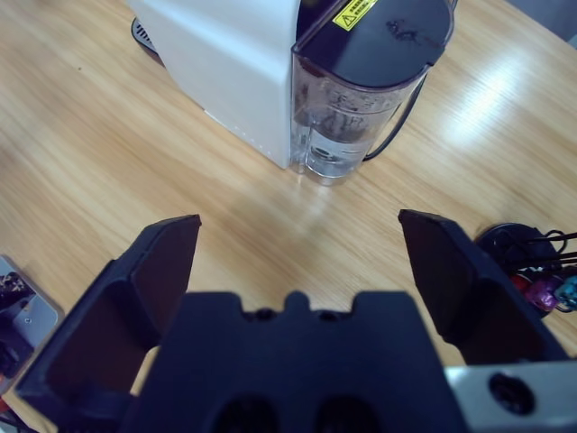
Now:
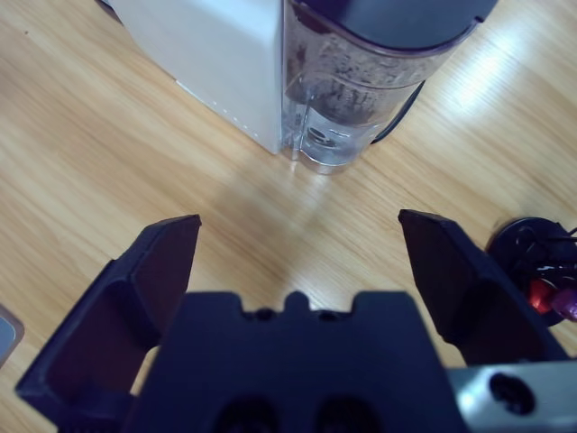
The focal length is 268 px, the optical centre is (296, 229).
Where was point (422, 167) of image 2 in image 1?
[411, 180]
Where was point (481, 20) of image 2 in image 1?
[431, 64]
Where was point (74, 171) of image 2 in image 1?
[118, 182]
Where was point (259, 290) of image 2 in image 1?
[272, 287]
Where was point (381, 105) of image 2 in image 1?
[365, 126]
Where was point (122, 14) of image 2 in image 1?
[163, 59]
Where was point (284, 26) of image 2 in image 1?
[293, 71]
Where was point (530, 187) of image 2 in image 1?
[509, 197]
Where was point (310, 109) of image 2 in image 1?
[313, 131]
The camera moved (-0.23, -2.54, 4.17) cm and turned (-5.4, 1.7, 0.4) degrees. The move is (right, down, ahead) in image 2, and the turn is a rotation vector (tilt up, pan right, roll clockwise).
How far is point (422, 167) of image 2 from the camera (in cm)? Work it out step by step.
In image 1: (411, 180)
Lens distortion: small
Corrected for the turn = (411, 180) rotated by (5.4, -1.7, -0.4) degrees = (404, 153)
Parallax in x = 404 - 422 = -18 px
Pixels from centre = 404 - 296 = 108 px
Depth = (focal length * move right - pixels from centre * move ahead) / parallax = (268 * (-0.23) - 108 * 4.17) / (-18) = (-61.64 - 450.36) / (-18) = -512 / (-18) = 28.4 cm
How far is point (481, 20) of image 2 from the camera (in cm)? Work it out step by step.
In image 1: (431, 64)
Lens distortion: too large to triangulate
Depth ~ 10.7 cm
